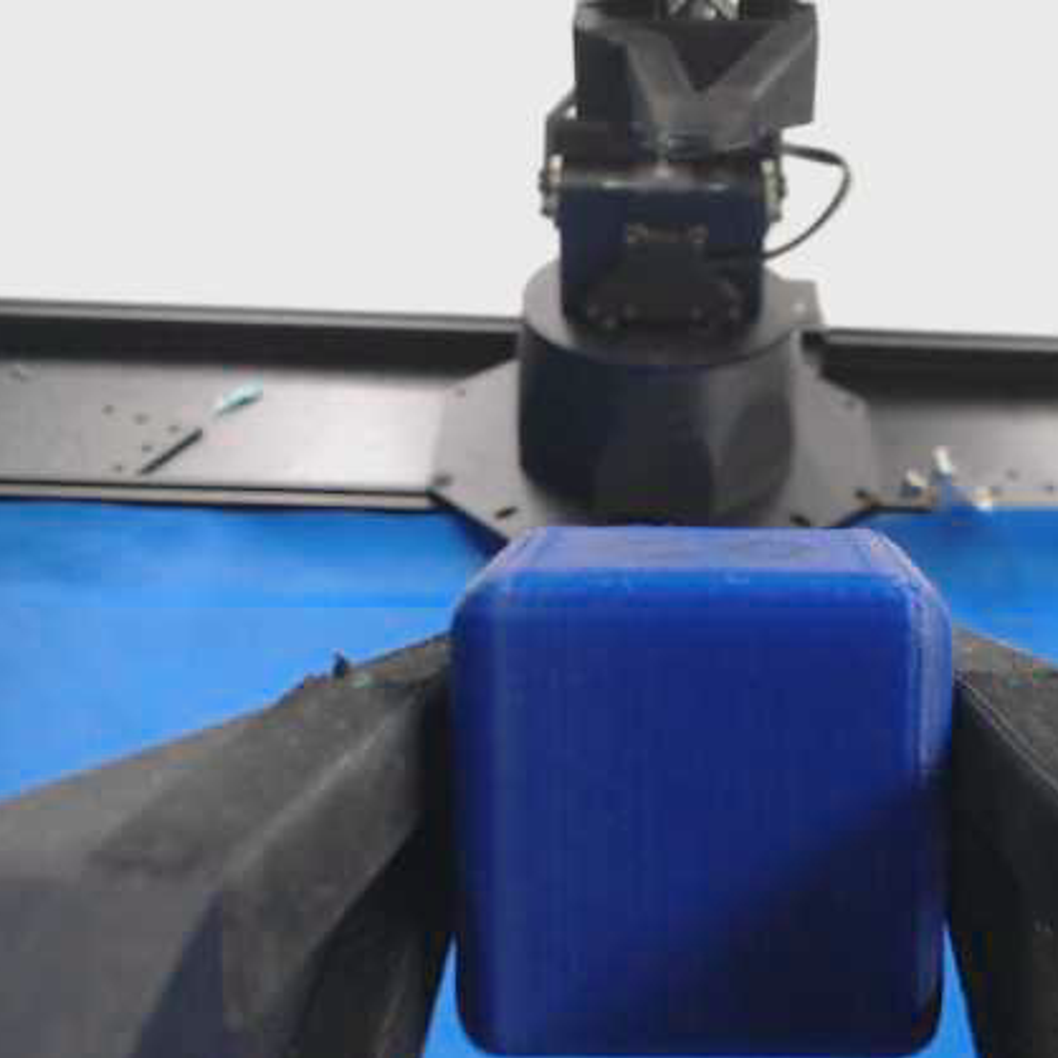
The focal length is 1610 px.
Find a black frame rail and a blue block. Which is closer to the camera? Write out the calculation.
Black frame rail: at (201, 335), depth ≈ 85.8 cm
Blue block: at (694, 788), depth ≈ 13.6 cm
Comparison: 13.6 < 85.8
Answer: blue block
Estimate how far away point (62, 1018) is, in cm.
8.7
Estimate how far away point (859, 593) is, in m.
0.14
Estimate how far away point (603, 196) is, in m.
0.66
